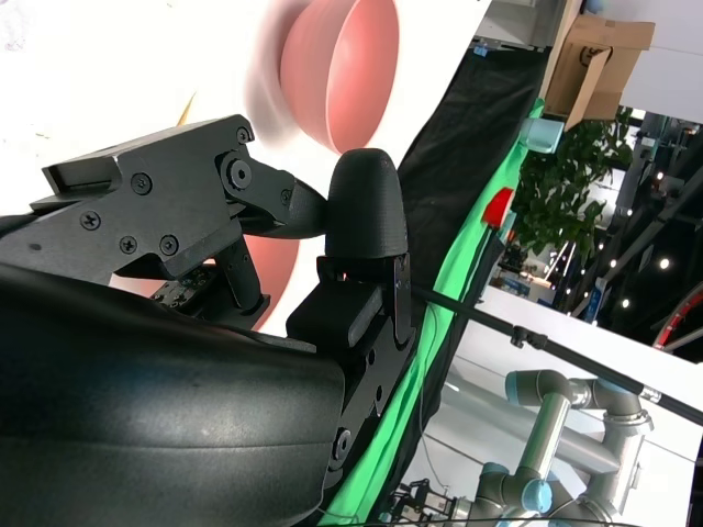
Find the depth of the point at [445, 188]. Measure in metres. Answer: 0.909 m.
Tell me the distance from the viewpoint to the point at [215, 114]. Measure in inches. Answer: 10.6 in.
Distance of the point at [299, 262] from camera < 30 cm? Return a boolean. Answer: False
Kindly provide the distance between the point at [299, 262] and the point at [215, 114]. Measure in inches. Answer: 7.9 in.
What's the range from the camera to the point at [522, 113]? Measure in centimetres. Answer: 97.9 cm.
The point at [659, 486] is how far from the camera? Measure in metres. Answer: 1.462 m.
